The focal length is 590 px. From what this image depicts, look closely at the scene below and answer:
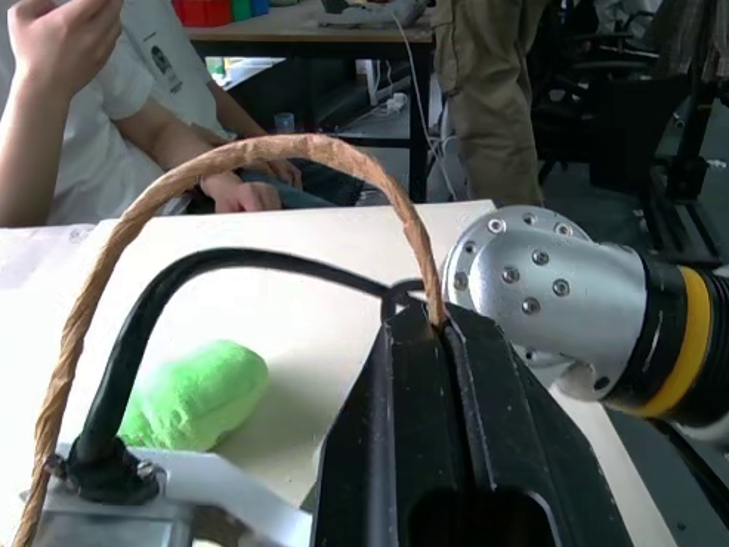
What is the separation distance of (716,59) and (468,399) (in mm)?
1620

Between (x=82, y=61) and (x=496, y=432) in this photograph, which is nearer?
(x=496, y=432)

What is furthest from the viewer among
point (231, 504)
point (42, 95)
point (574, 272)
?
point (42, 95)

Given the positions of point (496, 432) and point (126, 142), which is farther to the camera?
point (126, 142)

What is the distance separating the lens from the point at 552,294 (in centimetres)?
18.6

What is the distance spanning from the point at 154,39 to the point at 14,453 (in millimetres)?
944

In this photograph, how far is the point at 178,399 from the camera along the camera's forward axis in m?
0.261

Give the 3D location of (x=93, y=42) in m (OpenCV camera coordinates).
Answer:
(-0.274, -0.235, 0.604)

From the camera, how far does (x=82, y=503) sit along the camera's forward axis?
0.114 m

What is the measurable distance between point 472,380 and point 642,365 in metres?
0.148

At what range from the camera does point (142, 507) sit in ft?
0.397

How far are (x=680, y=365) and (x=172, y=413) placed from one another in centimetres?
20.6

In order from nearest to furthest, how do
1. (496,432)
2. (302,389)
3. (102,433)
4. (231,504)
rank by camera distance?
1. (496,432)
2. (102,433)
3. (231,504)
4. (302,389)

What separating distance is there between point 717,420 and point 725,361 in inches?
0.94

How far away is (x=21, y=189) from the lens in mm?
616

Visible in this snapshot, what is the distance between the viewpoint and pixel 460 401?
6.8cm

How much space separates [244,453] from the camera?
29.3cm

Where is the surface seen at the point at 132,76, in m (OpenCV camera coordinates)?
(-0.336, -0.287, 0.863)

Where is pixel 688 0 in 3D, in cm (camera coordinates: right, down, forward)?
(76.7, -64.8, 136.1)

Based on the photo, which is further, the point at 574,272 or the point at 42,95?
the point at 42,95

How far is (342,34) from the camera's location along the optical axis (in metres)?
1.318

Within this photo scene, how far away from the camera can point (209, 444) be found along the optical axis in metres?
0.272

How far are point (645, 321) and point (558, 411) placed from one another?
140 mm
